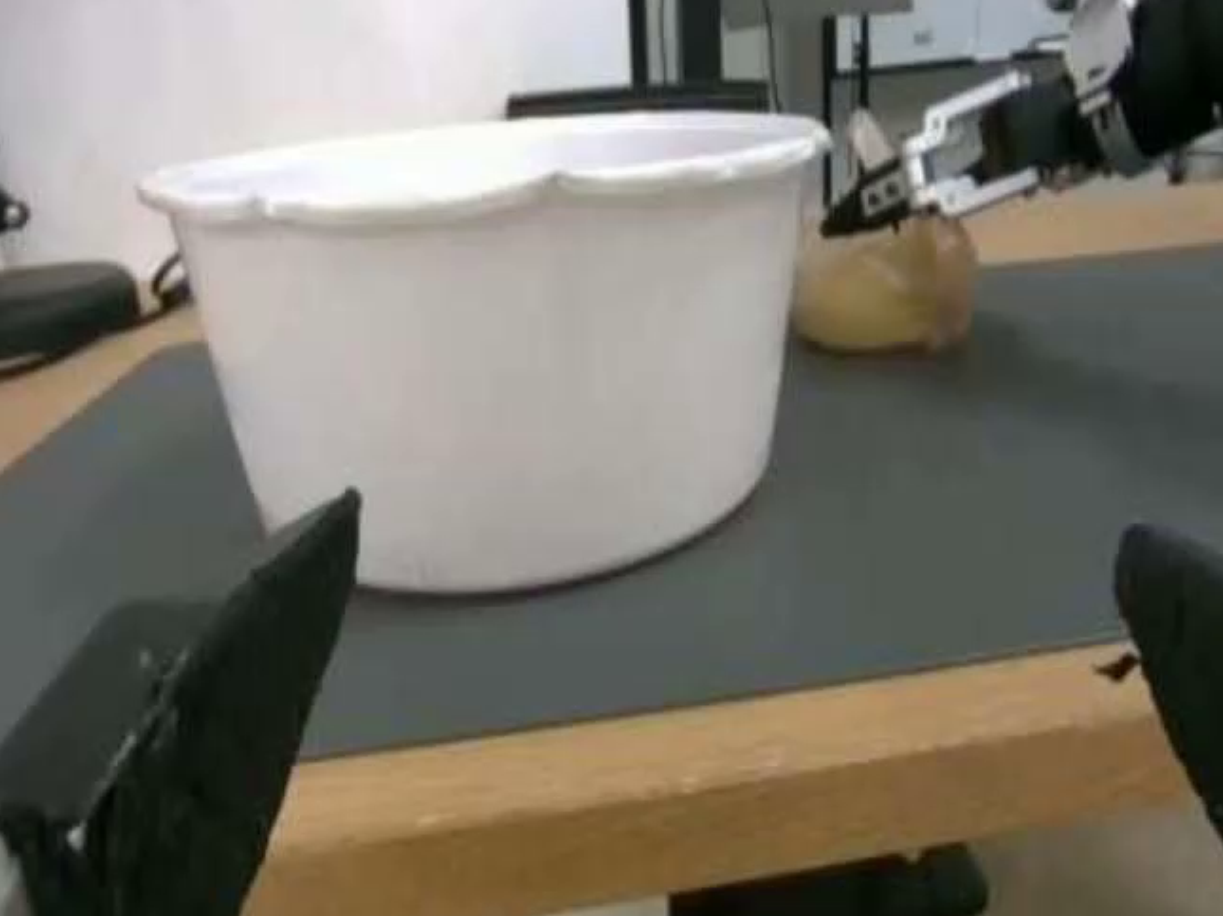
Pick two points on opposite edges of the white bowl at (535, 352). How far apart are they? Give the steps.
Physical size ≈ 17.9 cm
Endpoints: (219, 382), (784, 329)
Size in the image = √((784 − 219)² + (382 − 329)²) = 567 px
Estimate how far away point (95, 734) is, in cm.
8.2
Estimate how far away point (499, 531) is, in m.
0.27
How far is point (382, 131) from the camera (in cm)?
78.5
